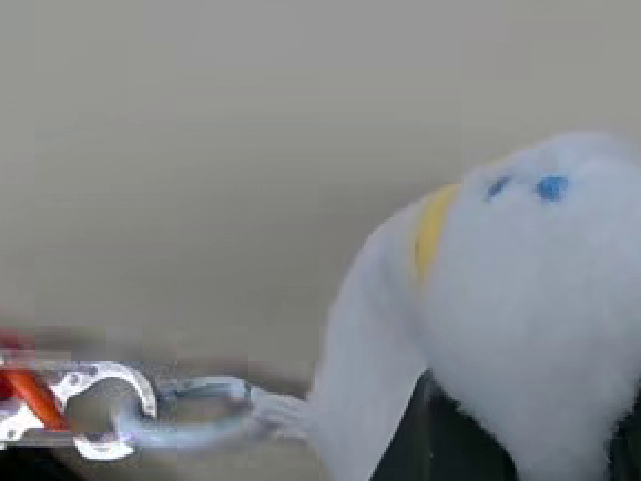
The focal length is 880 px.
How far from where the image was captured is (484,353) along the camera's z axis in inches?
2.78

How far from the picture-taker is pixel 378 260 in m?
0.097

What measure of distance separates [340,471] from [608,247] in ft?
0.164

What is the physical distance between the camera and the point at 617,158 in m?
0.078

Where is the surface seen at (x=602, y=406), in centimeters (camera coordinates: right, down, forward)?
(2.3, 1.3, 6.8)

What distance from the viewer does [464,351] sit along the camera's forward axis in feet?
0.237

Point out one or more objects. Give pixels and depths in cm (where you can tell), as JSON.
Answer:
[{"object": "white fluffy charm", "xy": [564, 260], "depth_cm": 7.0}, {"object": "small metal chain", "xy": [87, 400]}]

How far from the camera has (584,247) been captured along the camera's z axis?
0.230 ft

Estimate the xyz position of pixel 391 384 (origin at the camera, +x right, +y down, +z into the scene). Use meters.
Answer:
(0.007, 0.015, 0.089)

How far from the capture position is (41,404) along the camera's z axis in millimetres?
156

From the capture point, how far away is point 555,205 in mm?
73

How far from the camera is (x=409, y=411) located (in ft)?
0.242
